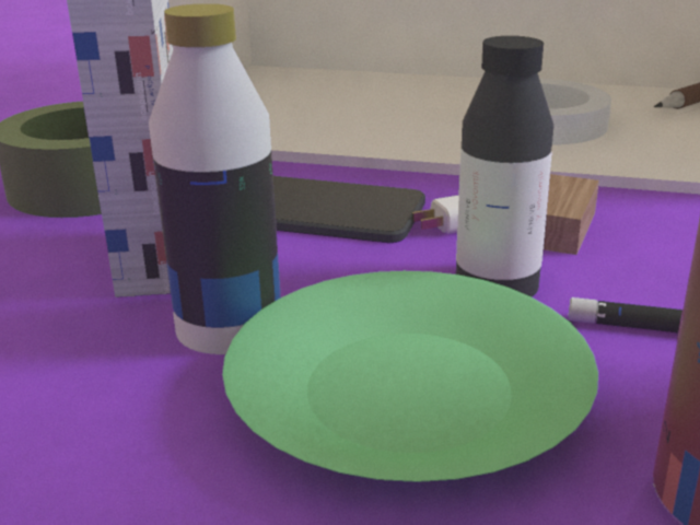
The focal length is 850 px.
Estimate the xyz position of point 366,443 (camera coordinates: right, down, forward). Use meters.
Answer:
(0.007, 0.074, 0.349)

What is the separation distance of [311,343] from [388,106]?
0.40 metres

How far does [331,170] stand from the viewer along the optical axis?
0.65 meters

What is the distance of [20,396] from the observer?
0.39m

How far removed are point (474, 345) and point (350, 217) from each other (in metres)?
0.16

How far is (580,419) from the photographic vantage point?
0.33 meters

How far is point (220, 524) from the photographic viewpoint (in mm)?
316

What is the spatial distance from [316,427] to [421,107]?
458 mm

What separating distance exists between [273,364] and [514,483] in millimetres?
121

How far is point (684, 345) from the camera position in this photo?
289 mm

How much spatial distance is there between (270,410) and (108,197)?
0.16 metres

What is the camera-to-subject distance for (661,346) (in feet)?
1.37

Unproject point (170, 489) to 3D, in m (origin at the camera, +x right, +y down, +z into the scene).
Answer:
(-0.070, 0.088, 0.334)

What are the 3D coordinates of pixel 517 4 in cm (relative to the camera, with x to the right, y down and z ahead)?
(16.0, -24.6, 80.7)

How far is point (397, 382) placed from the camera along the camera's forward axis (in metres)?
0.39

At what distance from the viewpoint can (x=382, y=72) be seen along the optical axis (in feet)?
2.85

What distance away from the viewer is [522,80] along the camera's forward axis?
0.41 metres
